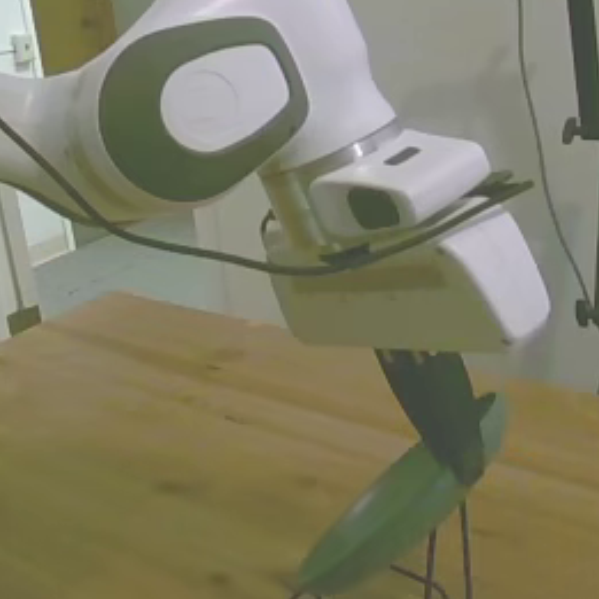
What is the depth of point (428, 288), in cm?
47.9
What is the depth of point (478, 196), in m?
0.47
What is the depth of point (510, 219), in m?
0.46
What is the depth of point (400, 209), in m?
0.45
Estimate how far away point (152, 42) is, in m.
0.43
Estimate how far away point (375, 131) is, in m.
0.49
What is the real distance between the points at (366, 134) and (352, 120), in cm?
1.5
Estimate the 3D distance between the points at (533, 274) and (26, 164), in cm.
28.6
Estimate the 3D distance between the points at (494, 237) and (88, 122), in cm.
20.9
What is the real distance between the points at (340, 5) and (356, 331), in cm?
19.5
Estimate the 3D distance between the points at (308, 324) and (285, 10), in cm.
21.7
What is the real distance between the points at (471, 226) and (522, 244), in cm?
3.1
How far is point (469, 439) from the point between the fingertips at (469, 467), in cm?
2.5
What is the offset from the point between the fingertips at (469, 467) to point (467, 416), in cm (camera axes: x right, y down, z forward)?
-0.5, -3.5, -1.6
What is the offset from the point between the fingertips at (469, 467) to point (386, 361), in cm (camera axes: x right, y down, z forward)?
-5.0, -6.4, 0.1
